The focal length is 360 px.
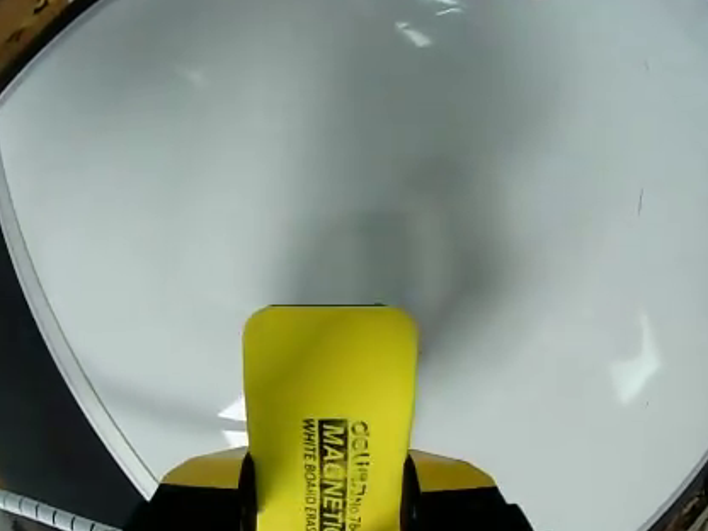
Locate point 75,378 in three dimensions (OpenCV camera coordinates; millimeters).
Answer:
(-154, 60, 148)

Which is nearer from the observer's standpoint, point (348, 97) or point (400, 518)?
point (400, 518)

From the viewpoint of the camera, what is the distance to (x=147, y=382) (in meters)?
0.151

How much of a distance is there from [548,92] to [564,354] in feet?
0.480

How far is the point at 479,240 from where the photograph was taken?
0.534 feet

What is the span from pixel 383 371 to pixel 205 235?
10.7cm

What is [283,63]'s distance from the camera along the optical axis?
15.9cm

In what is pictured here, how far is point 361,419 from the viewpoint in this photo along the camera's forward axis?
0.305ft

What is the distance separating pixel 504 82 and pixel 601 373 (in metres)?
0.171

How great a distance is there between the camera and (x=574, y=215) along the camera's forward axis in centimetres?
16.7

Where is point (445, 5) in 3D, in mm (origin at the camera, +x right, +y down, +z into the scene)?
(56, -153, 166)

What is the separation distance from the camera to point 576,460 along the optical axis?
16.5cm

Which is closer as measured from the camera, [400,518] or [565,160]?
[400,518]

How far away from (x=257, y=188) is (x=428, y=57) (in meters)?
0.112

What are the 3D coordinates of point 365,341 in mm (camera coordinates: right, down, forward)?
(3, 20, 95)

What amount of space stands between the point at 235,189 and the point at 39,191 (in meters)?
0.131

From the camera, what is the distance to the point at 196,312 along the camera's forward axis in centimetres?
15.4

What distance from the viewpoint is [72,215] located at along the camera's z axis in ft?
0.493

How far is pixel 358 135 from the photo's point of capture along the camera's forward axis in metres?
0.161

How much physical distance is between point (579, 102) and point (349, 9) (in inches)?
5.60

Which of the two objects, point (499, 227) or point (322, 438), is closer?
point (322, 438)
